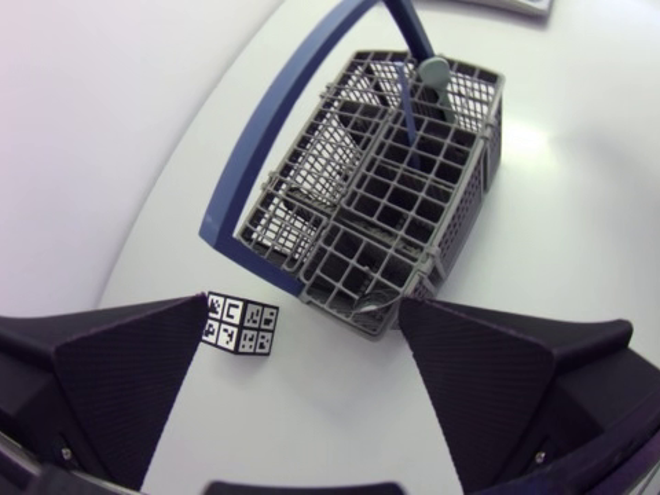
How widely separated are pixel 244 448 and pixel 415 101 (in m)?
0.41

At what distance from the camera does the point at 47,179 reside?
0.39 m

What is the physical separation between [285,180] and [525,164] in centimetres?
24.9

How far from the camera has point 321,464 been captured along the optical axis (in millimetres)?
279

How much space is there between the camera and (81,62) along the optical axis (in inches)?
13.77

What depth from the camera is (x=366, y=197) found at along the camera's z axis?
0.21 metres

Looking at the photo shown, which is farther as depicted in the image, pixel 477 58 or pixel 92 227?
pixel 92 227

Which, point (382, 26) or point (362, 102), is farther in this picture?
point (382, 26)

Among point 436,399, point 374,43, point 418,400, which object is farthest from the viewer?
point 374,43

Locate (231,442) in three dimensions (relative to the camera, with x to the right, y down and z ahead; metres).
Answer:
(-0.119, 0.253, 0.330)

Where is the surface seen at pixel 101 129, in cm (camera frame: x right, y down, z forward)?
(-43.3, -21.8, 44.5)

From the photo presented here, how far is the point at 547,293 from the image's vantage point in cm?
23.7

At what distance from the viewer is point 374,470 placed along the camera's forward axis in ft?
0.84

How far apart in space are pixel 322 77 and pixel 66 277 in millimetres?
648

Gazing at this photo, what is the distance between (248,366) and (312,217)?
0.754 ft

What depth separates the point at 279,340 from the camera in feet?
1.13

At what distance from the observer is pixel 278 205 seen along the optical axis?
0.24m

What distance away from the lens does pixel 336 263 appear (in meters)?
0.21

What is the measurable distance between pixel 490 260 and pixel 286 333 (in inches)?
9.09

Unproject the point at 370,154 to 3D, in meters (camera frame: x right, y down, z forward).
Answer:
(0.030, -0.066, 0.217)

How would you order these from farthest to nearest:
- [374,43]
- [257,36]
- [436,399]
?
[257,36], [374,43], [436,399]

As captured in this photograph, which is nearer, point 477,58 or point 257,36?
point 477,58

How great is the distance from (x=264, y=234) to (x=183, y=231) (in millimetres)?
303
